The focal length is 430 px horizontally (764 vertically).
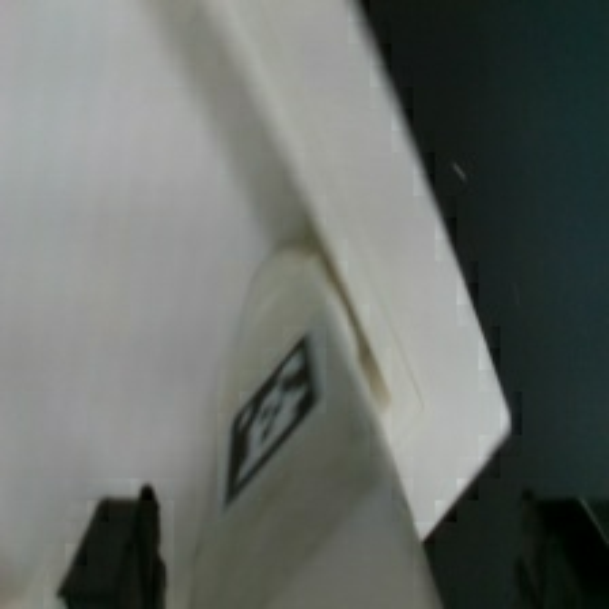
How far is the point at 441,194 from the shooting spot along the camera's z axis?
0.146 metres

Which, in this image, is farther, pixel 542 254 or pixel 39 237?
pixel 542 254

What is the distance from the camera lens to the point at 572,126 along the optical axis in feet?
0.486

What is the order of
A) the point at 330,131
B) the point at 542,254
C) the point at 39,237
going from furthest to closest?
1. the point at 542,254
2. the point at 39,237
3. the point at 330,131

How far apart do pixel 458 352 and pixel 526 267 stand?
0.048 metres

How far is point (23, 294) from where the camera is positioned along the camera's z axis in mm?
135

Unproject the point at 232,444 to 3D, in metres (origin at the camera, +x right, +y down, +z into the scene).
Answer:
(-0.015, 0.016, 0.087)

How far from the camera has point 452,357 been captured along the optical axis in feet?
0.403

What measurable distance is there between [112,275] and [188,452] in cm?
4.2

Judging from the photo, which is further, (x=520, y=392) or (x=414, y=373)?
(x=520, y=392)

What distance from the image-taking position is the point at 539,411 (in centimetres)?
16.2

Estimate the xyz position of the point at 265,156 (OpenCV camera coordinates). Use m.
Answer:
(-0.014, -0.026, 0.137)

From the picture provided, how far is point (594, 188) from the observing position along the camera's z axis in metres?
0.152

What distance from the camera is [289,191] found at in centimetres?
13.9

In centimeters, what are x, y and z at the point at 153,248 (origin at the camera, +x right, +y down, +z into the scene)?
(-5.0, -0.9, 13.7)

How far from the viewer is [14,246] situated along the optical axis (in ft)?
0.435

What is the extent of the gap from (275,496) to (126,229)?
9.2cm

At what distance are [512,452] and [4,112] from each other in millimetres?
182

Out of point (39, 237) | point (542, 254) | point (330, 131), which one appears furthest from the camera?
point (542, 254)

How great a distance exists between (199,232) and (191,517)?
58 mm

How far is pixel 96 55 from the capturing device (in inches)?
5.01

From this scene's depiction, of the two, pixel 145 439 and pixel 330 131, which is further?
pixel 145 439

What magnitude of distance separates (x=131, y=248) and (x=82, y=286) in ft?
0.055
